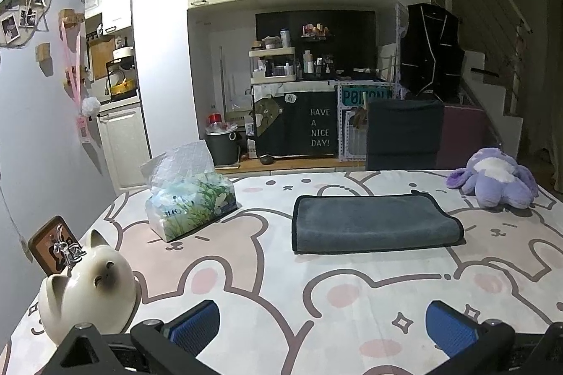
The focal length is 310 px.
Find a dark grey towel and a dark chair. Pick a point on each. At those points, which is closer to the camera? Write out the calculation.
Dark grey towel: at (374, 224), depth ≈ 54.5 cm
Dark chair: at (402, 133), depth ≈ 131.8 cm
Depths: 54.5 < 131.8
Answer: dark grey towel
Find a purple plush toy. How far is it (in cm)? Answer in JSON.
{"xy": [496, 178], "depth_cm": 60.7}
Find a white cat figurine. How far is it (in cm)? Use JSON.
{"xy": [88, 293], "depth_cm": 29.8}
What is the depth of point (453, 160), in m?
1.994
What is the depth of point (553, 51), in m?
2.019
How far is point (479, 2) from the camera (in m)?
1.630
